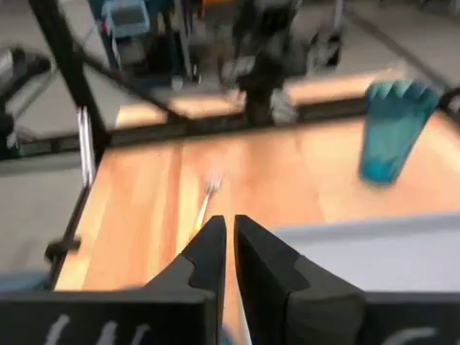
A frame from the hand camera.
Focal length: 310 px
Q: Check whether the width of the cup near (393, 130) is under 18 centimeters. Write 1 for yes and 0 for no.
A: 1
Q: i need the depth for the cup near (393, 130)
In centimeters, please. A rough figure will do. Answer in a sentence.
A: The cup near (393, 130) sits about 44 centimeters away.
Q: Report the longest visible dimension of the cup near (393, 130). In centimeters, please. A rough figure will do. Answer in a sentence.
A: I'd guess 16 centimeters.
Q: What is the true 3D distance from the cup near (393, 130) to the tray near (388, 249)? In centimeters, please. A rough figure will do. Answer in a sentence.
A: That's roughly 17 centimeters.
